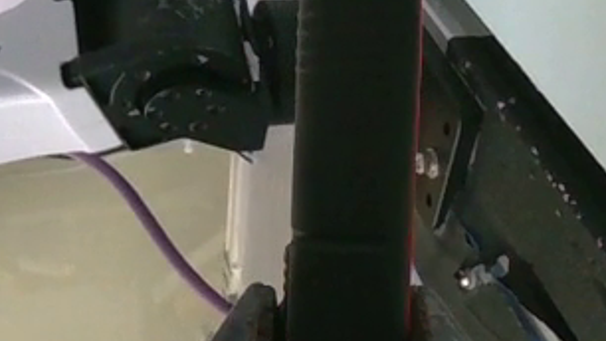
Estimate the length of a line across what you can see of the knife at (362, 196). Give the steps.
Physical size ≈ 1.6 cm
Edges: (294, 194), (413, 199)
Size in pixels = √((413 - 294)² + (199 - 194)²) = 119 px
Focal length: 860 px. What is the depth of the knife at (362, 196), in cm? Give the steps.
Distance = focal length · physical size / size in pixels = 860 · 1.6 / 119 = 11.6 cm
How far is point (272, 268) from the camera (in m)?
0.75
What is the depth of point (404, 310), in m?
0.11
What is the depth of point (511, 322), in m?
0.34
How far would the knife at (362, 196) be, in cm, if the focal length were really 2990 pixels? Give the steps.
Distance = focal length · physical size / size in pixels = 2990 · 1.6 / 119 = 40.2 cm
